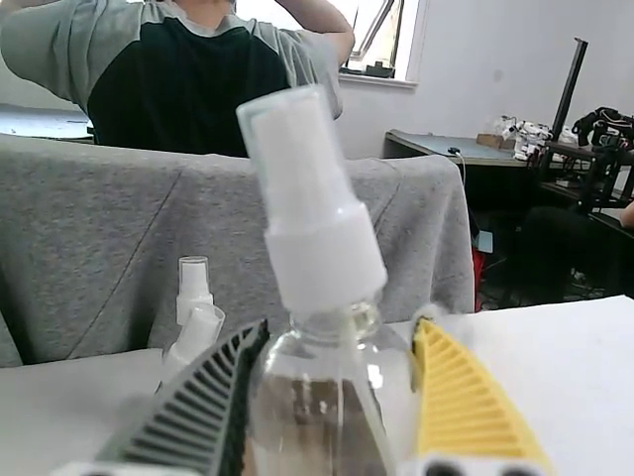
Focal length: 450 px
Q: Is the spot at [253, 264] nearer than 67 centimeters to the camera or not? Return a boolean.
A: True
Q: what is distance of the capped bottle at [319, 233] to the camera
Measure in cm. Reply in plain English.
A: The capped bottle at [319, 233] has a depth from the camera of 9 centimeters.
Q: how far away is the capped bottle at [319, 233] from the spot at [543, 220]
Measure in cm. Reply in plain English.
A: The spot at [543, 220] and the capped bottle at [319, 233] are 163 centimeters apart.
